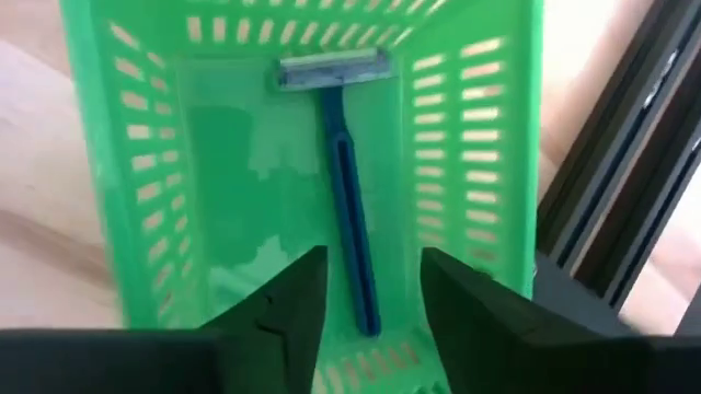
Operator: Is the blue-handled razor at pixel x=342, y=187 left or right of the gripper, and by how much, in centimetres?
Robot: 1.3 cm to the left
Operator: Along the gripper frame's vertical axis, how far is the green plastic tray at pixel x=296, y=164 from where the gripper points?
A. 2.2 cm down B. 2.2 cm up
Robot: B
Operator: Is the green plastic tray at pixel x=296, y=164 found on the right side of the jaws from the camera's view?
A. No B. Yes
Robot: A
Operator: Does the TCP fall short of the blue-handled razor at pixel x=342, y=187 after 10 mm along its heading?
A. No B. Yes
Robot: B
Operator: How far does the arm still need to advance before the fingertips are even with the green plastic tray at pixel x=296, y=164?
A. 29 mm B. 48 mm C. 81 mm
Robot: A
